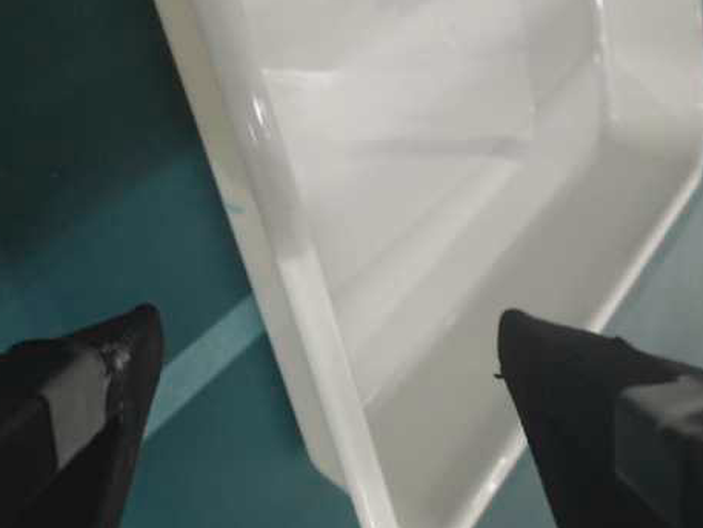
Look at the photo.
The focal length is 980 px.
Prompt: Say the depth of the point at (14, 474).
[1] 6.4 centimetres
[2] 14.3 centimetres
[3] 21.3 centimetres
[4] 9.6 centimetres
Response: [4] 9.6 centimetres

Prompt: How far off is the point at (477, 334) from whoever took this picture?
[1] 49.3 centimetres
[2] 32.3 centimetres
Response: [2] 32.3 centimetres

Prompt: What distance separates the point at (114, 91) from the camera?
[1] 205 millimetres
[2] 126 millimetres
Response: [1] 205 millimetres

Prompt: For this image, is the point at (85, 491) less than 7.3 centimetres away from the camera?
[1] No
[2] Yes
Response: [1] No

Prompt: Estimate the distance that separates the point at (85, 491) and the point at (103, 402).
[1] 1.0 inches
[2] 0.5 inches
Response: [2] 0.5 inches

